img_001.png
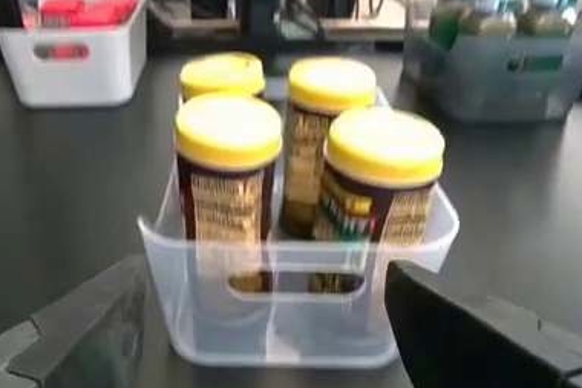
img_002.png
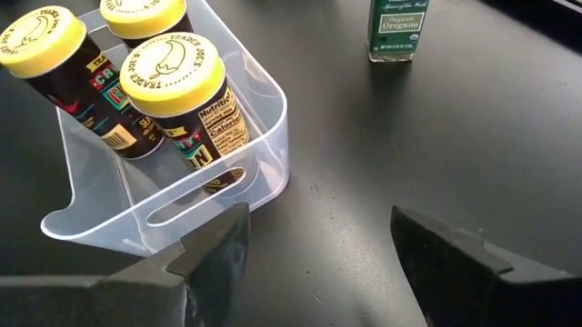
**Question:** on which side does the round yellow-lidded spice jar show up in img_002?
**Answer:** Left.

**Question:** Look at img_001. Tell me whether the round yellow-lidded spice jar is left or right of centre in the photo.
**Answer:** Right.

